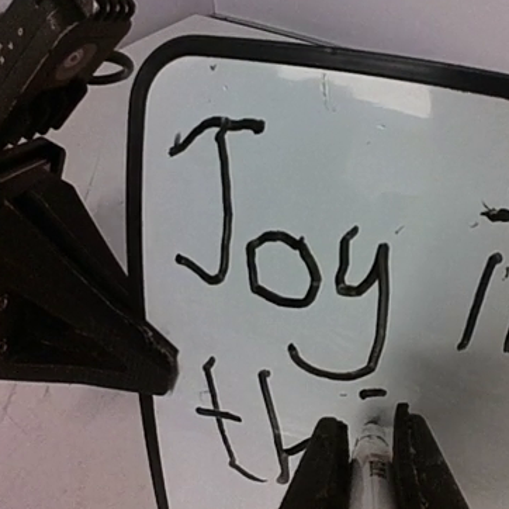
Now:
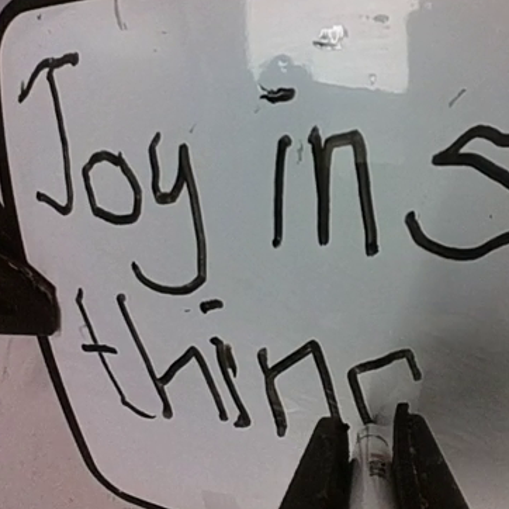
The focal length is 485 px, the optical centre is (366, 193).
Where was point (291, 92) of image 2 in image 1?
out of view
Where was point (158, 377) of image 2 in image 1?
[284, 448]
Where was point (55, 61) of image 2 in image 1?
[230, 122]
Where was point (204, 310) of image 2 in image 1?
[363, 396]
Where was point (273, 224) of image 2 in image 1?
[463, 330]
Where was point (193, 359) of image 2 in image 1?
hidden
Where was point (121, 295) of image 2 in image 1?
[265, 372]
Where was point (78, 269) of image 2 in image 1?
[214, 338]
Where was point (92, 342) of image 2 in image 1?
[211, 407]
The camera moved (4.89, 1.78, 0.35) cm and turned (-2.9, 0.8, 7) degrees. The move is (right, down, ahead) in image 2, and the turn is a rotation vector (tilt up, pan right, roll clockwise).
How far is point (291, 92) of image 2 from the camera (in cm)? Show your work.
In image 1: out of view, so can't triangulate
Depth by eye: about 10.5 cm
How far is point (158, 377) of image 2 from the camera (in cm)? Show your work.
In image 1: (284, 448)
Lens distortion: too large to triangulate
Depth by eye: about 13.9 cm
